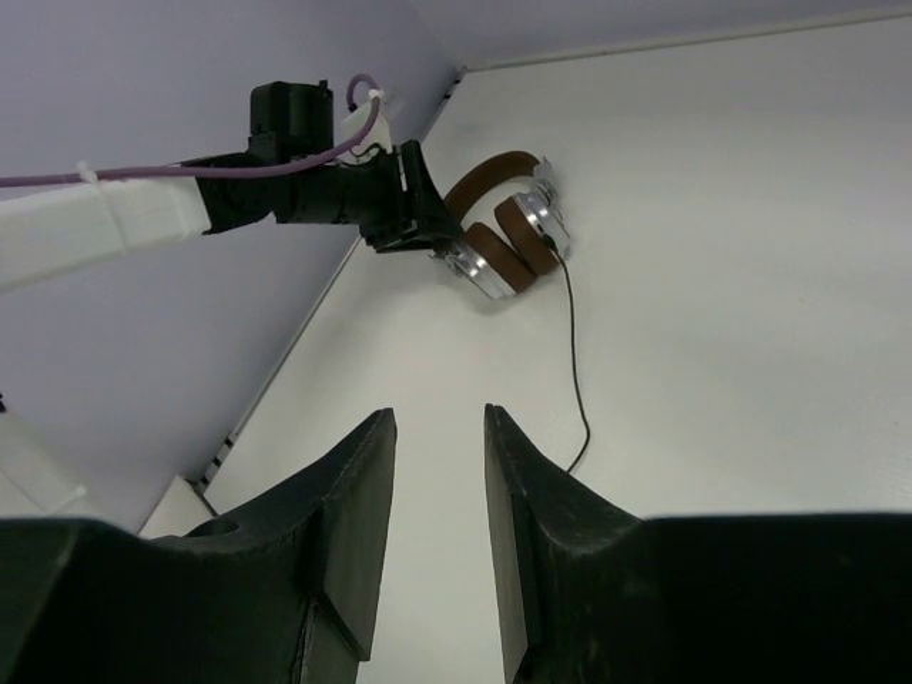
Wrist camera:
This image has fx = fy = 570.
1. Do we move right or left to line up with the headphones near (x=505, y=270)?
Right
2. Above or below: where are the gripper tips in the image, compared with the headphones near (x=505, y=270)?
Below
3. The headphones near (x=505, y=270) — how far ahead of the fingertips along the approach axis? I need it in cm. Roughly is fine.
Roughly 31 centimetres
